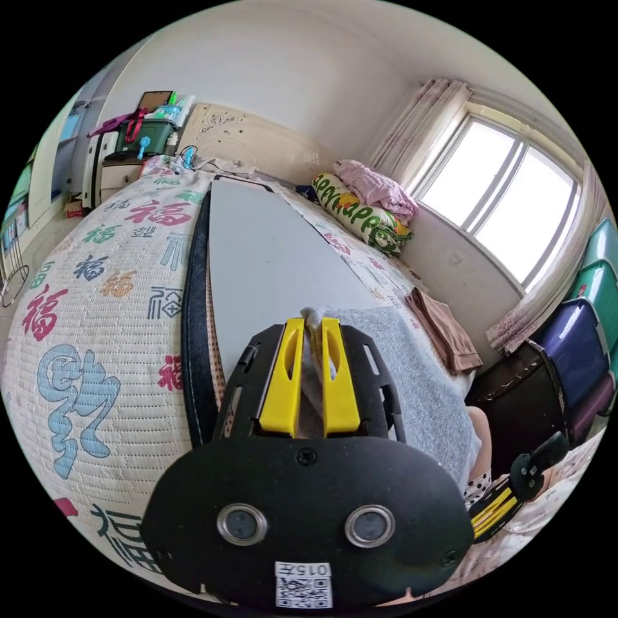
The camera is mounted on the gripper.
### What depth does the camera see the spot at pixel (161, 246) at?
About 0.330 m from the camera.

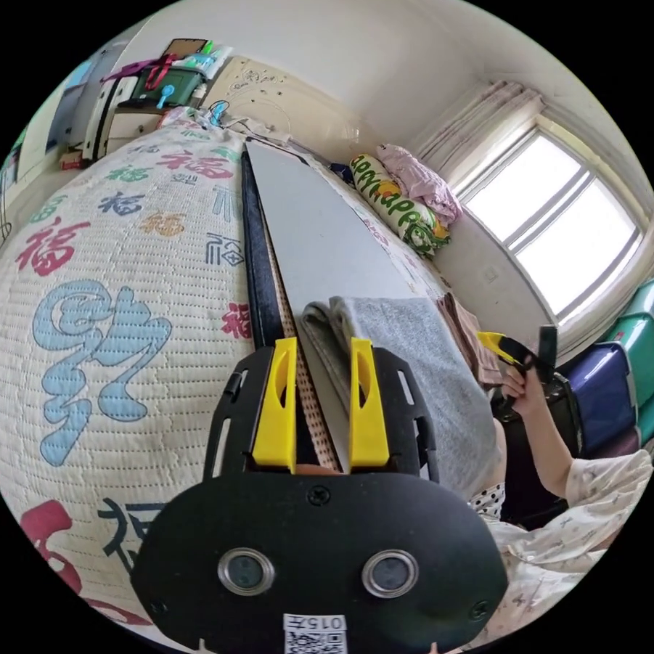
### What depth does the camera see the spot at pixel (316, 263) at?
About 0.390 m from the camera.

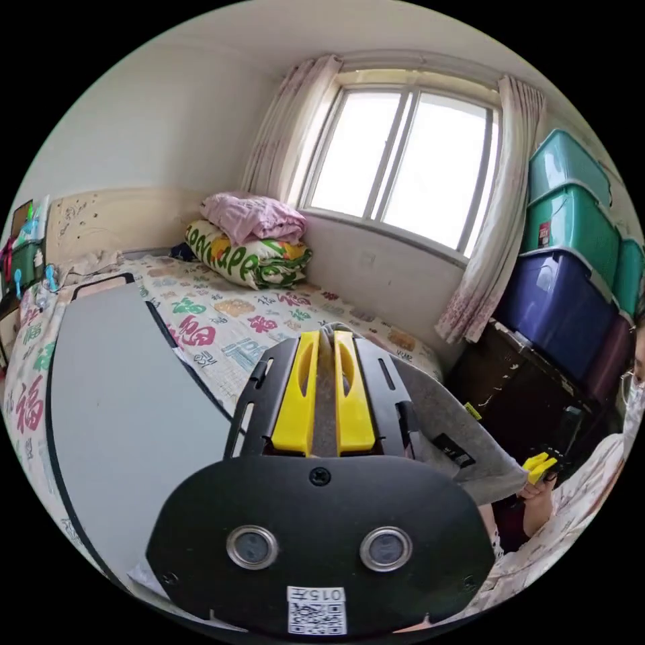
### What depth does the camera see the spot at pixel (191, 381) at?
About 0.452 m from the camera.

